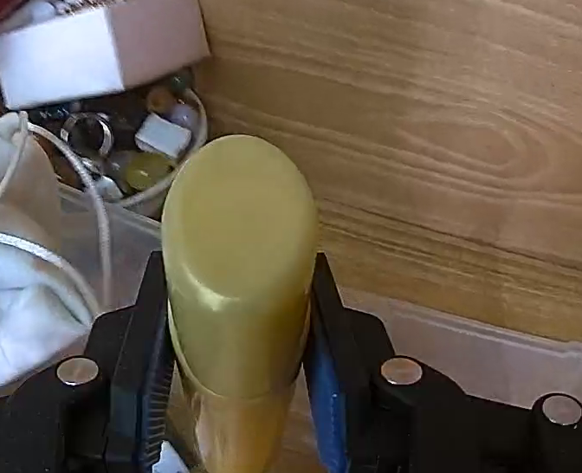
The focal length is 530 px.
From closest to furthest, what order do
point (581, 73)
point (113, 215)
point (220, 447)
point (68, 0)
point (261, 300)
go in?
point (261, 300)
point (220, 447)
point (113, 215)
point (581, 73)
point (68, 0)

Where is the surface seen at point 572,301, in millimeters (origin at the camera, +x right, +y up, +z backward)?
(151, -40, -260)

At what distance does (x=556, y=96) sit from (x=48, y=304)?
21.4 cm

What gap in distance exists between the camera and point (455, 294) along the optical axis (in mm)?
261

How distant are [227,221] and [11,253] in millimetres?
73

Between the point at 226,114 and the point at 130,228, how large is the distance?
0.117 meters

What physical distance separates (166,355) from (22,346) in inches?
2.47

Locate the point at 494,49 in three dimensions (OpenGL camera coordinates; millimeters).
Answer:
(88, 75, -206)

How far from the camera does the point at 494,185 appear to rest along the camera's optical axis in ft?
0.840

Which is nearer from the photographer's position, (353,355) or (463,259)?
(353,355)

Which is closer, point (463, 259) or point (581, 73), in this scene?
point (581, 73)

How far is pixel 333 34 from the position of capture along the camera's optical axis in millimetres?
224

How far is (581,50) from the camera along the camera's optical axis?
19.3 centimetres

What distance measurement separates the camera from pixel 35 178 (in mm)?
136

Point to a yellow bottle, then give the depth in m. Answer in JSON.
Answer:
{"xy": [242, 257], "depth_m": 0.082}

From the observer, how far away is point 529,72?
208 millimetres

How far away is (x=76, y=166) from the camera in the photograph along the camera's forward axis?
0.206 m

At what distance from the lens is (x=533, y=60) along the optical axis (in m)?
0.203

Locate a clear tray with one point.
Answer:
(501,353)
